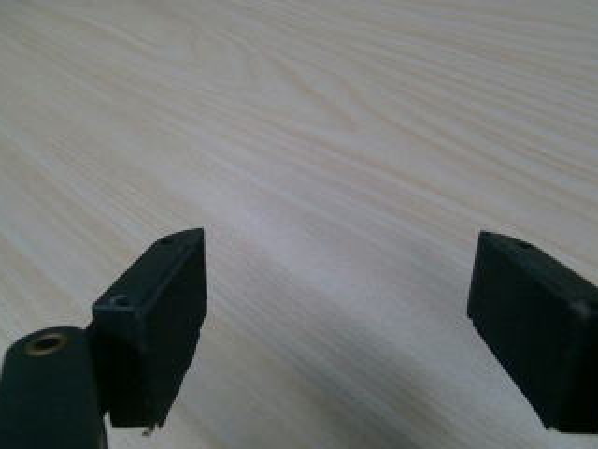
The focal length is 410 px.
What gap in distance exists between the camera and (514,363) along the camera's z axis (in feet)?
0.271

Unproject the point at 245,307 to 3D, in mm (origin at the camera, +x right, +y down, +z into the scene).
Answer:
(-19, 29, 144)

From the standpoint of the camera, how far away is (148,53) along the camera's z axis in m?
0.226

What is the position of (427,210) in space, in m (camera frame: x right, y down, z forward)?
(0.051, -0.006, 0.162)

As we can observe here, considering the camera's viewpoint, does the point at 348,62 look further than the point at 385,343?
Yes

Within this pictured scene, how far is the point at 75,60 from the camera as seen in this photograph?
0.226m

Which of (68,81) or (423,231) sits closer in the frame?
(423,231)

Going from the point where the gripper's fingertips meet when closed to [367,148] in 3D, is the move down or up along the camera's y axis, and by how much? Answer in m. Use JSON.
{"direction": "up", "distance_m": 0.040}

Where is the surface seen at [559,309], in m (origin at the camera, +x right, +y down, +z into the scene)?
(0.045, 0.015, 0.070)

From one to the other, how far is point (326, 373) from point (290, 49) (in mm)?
170

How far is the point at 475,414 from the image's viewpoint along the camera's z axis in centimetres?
12.2

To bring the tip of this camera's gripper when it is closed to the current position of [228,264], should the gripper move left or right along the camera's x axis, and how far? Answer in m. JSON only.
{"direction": "left", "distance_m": 0.035}

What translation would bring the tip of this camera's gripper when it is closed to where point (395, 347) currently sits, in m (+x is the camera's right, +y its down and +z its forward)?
(0.023, 0.034, 0.022)

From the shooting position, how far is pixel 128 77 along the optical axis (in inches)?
8.51

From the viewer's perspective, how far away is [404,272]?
14.8cm

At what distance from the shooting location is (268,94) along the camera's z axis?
8.00 inches

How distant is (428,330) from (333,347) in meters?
0.033

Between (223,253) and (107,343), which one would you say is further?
(223,253)

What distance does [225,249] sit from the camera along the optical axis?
15.7 centimetres

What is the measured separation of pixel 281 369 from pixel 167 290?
0.230 feet

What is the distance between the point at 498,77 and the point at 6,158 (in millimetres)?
241

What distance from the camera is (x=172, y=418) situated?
12.6 cm

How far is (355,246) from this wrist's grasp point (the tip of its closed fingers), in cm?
4.5

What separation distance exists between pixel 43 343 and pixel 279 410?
3.17 inches

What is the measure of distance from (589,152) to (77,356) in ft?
0.660

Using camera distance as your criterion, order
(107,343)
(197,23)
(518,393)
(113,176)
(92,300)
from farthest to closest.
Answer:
(197,23)
(113,176)
(92,300)
(518,393)
(107,343)

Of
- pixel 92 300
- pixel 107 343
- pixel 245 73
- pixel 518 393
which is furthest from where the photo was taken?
pixel 245 73
